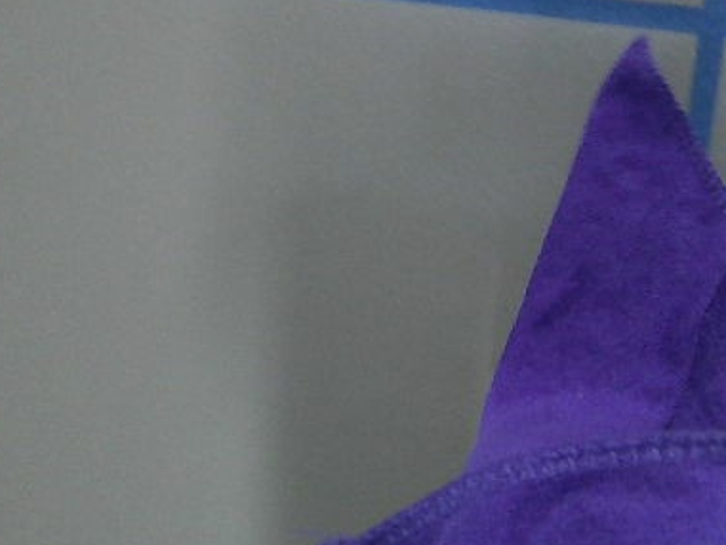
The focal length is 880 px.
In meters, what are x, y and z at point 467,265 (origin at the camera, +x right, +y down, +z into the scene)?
(0.041, -0.003, 0.341)

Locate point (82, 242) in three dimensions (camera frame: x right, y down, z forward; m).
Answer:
(-0.114, -0.012, 0.377)

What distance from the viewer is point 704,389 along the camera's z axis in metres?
0.321

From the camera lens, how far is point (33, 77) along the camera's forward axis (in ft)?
1.234

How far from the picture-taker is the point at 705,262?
1.044 feet

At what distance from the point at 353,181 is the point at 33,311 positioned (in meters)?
0.146

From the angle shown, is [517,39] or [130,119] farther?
[130,119]

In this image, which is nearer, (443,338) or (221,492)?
(443,338)

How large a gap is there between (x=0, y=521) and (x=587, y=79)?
11.93 inches

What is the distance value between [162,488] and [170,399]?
1.47 inches

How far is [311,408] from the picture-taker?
14.17 inches

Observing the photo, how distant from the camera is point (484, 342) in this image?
342 mm

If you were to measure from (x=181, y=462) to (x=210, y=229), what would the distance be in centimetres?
9.6

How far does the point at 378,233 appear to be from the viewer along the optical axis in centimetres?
34.8

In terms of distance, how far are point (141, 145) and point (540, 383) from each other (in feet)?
0.610

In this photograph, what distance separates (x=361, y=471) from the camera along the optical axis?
14.05 inches

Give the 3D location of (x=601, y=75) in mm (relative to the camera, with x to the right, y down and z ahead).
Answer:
(90, -75, 324)

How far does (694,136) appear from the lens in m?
0.317

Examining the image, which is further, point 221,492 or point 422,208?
point 221,492

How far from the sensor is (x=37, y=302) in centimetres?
38.3

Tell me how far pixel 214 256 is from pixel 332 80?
85 millimetres
